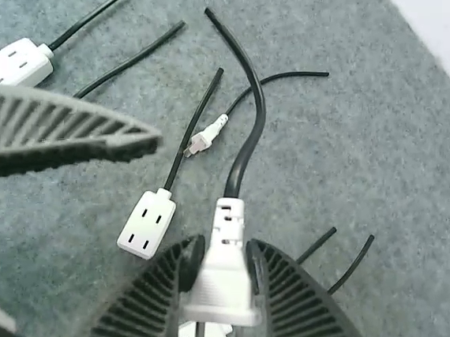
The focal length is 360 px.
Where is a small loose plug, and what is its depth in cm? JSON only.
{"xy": [205, 136], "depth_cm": 29.9}
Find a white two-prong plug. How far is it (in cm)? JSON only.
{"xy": [223, 276], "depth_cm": 10.9}
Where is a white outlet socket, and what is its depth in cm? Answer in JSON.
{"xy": [147, 223], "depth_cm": 28.0}
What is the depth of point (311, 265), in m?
0.31
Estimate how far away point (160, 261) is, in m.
0.10
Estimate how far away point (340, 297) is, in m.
0.31
